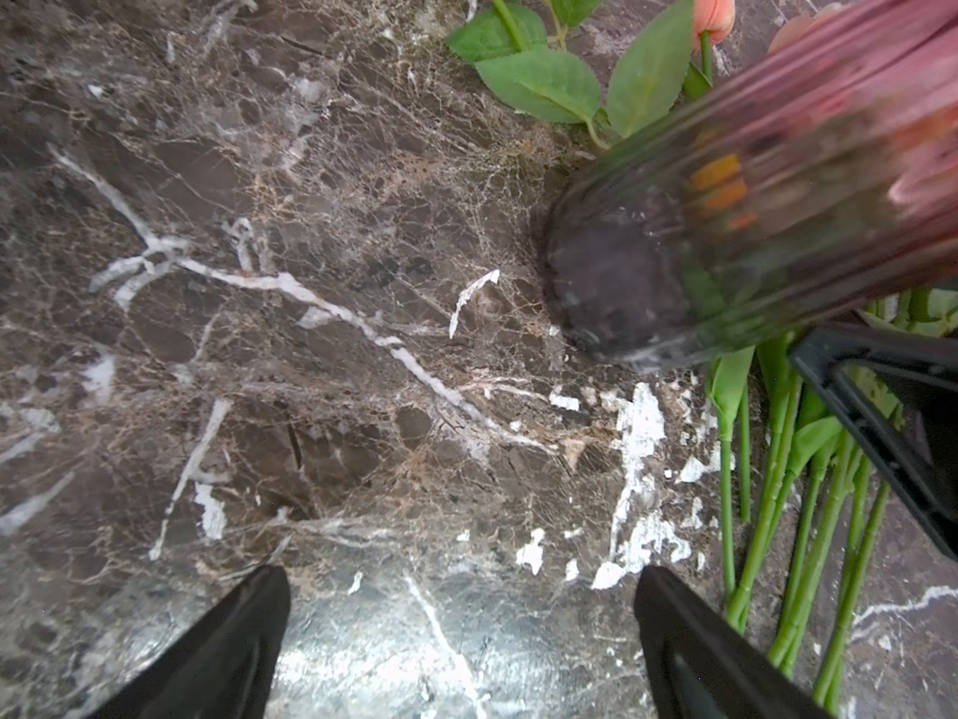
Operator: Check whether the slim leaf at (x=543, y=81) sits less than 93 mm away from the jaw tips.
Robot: no
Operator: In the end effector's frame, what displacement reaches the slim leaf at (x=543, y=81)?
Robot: right by 42 mm, up by 113 mm, forward by 179 mm
